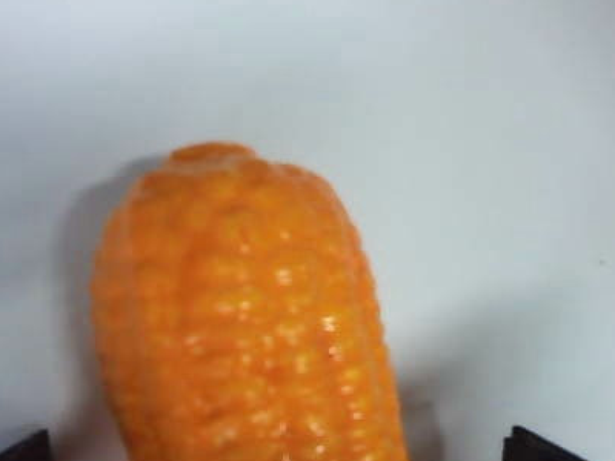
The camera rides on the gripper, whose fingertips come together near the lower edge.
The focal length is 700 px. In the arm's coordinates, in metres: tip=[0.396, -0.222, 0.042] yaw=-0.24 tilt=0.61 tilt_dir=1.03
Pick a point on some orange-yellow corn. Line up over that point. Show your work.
Orange-yellow corn: pixel (268, 452)
Where the gripper would land: (278, 453)
Error right in the picture ≈ -0.007 m
Error up in the picture ≈ -0.001 m
Picture right, in the arm's axes = (cos(yaw), sin(yaw)) = (cos(-0.24), sin(-0.24)) = (0.971, -0.238)
Picture up, in the arm's axes = (-sin(yaw), cos(yaw)) = (0.238, 0.971)
Move = error right × picture right + error up × picture up = -0.007 × (0.971, -0.238) + (-0.001) × (0.238, 0.971) = (-0.007, 0.001) m
Goal = tip + move = (0.396, -0.222) + (-0.007, 0.001) = (0.389, -0.221) m
Length of the move = √((-0.007)² + 0.001²) = 0.007 m
Lined up to begin with (within 0.02 m)? 0.007 < 0.02, so yes
